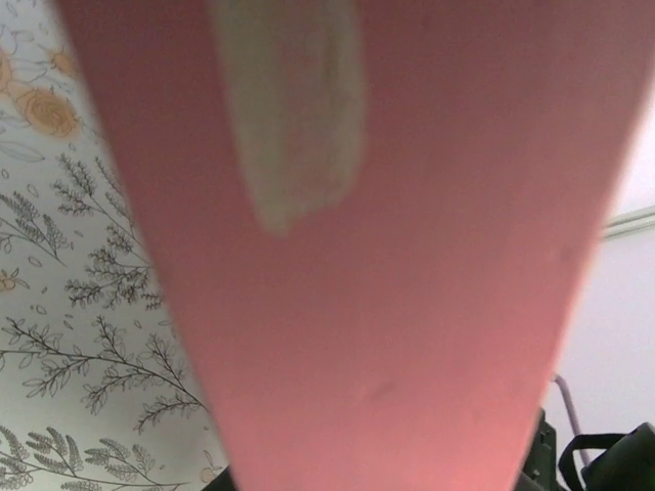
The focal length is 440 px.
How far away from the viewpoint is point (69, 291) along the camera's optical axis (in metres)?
0.233

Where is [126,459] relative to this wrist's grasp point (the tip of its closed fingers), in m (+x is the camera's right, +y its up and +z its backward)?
(-0.111, -0.074, -0.136)

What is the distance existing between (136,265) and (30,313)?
6.2 cm

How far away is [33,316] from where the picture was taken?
21.6 cm

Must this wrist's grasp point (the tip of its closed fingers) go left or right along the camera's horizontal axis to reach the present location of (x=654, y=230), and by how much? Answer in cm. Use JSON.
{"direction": "right", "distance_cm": 58.7}

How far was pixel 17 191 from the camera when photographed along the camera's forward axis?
0.745 feet

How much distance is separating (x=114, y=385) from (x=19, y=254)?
0.257 ft

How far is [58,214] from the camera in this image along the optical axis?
24.0cm

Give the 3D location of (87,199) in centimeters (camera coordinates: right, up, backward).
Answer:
(-13.2, 2.5, -25.5)

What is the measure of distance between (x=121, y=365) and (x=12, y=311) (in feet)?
0.189

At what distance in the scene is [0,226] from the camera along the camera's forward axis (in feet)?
0.710

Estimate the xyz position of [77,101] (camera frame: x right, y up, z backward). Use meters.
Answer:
(-0.145, 0.084, -0.268)

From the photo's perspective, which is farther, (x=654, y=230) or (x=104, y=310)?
(x=654, y=230)

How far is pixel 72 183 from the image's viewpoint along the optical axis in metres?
0.251

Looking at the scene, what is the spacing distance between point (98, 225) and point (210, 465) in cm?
15.4

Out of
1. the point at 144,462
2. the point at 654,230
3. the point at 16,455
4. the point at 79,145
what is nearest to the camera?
the point at 16,455

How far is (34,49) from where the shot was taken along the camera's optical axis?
0.255 m

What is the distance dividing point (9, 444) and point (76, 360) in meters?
0.042

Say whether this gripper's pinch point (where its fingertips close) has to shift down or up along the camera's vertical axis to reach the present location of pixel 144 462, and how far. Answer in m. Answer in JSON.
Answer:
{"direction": "down", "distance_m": 0.079}

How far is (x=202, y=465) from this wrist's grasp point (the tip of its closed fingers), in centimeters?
21.1

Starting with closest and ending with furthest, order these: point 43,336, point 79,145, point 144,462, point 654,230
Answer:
point 43,336
point 144,462
point 79,145
point 654,230

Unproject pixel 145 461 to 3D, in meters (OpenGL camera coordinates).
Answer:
(-0.095, -0.113, -0.239)

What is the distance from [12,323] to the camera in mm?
209

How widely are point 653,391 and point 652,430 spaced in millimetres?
460

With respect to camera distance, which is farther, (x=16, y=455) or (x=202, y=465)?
(x=202, y=465)

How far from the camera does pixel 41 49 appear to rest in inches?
10.21

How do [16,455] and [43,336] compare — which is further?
[43,336]
